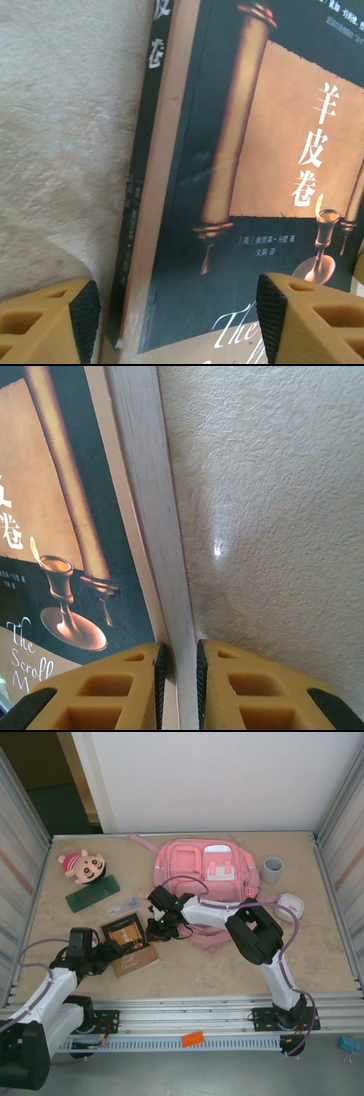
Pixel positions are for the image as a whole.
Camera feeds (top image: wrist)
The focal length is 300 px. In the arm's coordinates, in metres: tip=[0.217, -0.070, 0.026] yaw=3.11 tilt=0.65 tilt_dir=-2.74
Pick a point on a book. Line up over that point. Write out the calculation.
Book: pixel (274, 151)
Going straight down, the gripper lands at: (178, 292)
Gap right in the image ≈ 0.035 m
Gap up in the image ≈ 0.042 m
Image right, in the arm's axes = (cos(yaw), sin(yaw)) = (cos(3.11), sin(3.11)) = (-1.000, 0.032)
Image up, in the arm's axes = (-sin(yaw), cos(yaw)) = (-0.032, -1.000)
Move = gap right · image right + gap up · image up = 0.035 · (-1.000, 0.032) + 0.042 · (-0.032, -1.000) = (-0.036, -0.041) m
Target = tip + move = (0.217, -0.070) + (-0.036, -0.041) = (0.181, -0.111) m
Length of the move = √((-0.036)² + (-0.041)²) = 0.055 m
Lined up already (within 0.02 m)? 0.055 ≥ 0.02, so no
